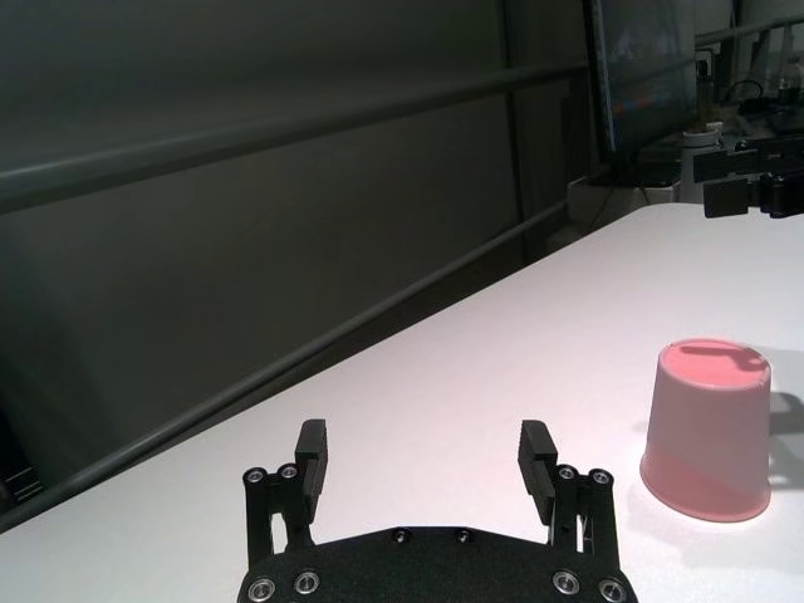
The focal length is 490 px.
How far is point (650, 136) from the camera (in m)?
1.164
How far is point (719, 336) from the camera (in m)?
0.433
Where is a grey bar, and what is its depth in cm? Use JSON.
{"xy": [43, 182], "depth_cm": 50.1}
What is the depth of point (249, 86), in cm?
87.4
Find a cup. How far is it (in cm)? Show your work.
Pixel: (705, 461)
Edges: (705, 519), (706, 339)
Size in pixels = √((706 − 705)² + (519 − 339)²) = 180 px
True size ≈ 9.9 cm
Depth = focal length × true size / size in pixels = 490 × 9.9 / 180 = 26.9 cm
